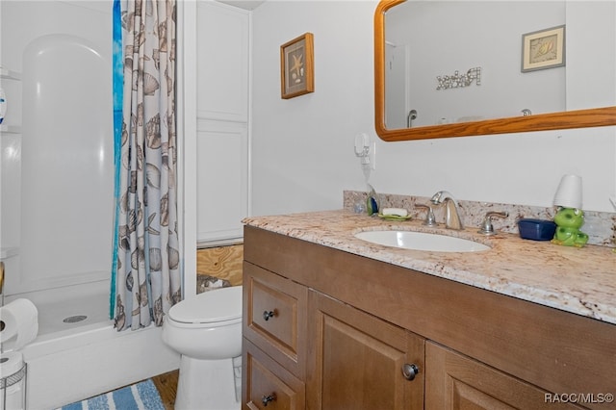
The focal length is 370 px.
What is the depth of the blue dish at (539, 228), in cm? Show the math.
Endpoints: (517, 227), (555, 230)
Actual size ≈ 10.2 cm
Size in pixels = √((555 - 517)² + (230 - 227)²) = 38 px
Depth = focal length × actual size / size in pixels = 370 × 10.2 / 38 = 99.3 cm
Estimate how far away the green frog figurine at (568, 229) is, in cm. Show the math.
Endpoints: (570, 208), (570, 246)
Actual size ≈ 9.6 cm
Size in pixels = 246 - 208 = 38 px
Depth = focal length × actual size / size in pixels = 370 × 9.6 / 38 = 93.5 cm
